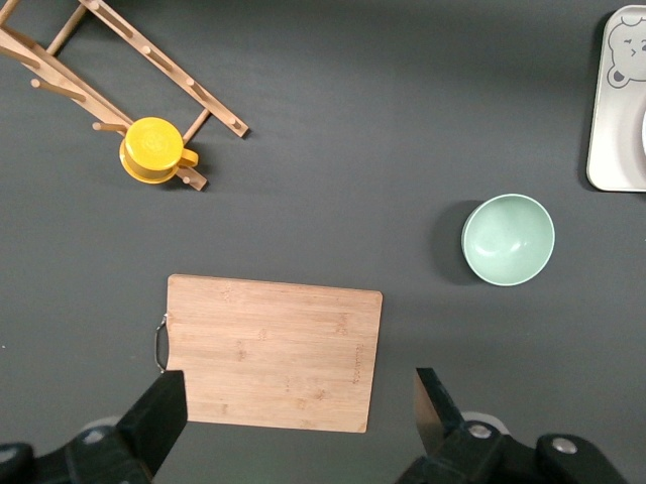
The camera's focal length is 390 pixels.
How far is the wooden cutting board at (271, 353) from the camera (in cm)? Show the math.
Actual size ≈ 32.6 cm
Opposite edges: (169, 346), (374, 362)
Apparent size = √((374 − 169)² + (362 − 346)²) = 206 px
Depth = focal length × actual size / apparent size = 390 × 32.6 / 206 = 61.7 cm
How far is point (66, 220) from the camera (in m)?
0.59
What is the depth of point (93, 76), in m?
0.56
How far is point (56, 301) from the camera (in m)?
0.61
